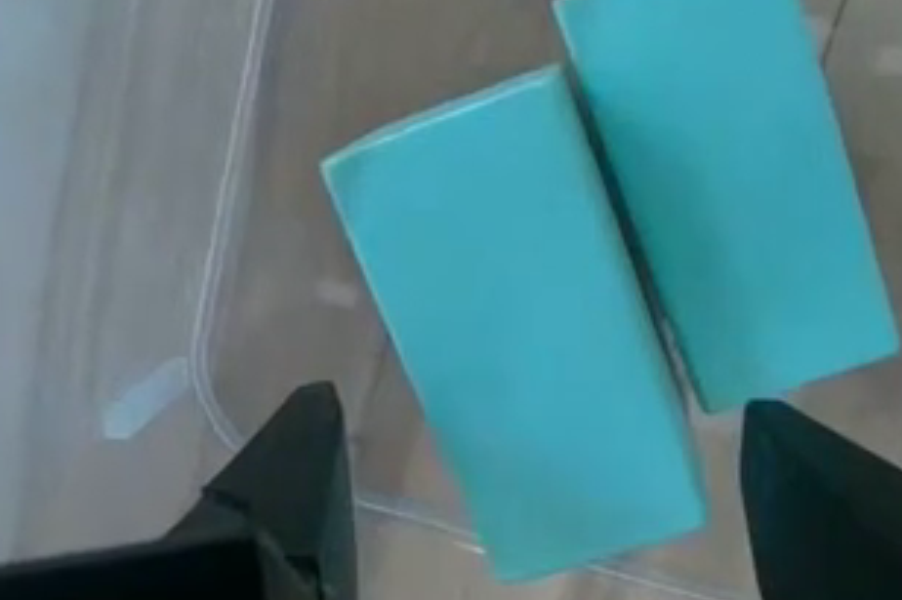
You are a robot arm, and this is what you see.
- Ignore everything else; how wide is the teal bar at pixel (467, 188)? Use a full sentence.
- The teal bar at pixel (467, 188) is roughly 2.9 centimetres across.
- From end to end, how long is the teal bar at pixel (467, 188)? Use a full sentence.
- At its longest, the teal bar at pixel (467, 188) measures roughly 5.8 centimetres.
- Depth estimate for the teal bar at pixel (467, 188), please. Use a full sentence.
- The picture puts the teal bar at pixel (467, 188) at a depth of 10.6 centimetres.
